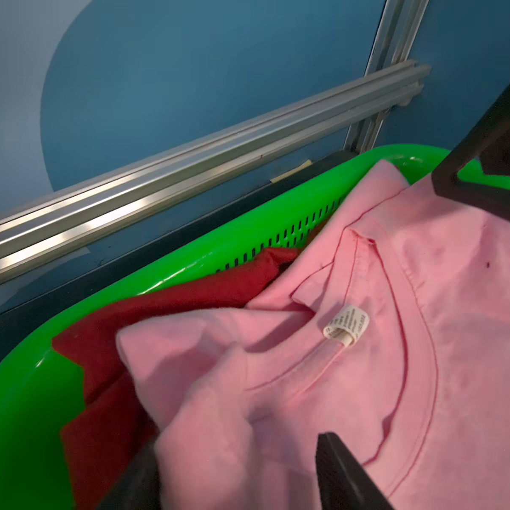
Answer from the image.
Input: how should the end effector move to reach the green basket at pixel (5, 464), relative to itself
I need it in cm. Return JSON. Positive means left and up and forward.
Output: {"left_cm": 9.8, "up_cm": -3.0, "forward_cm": 0.7}
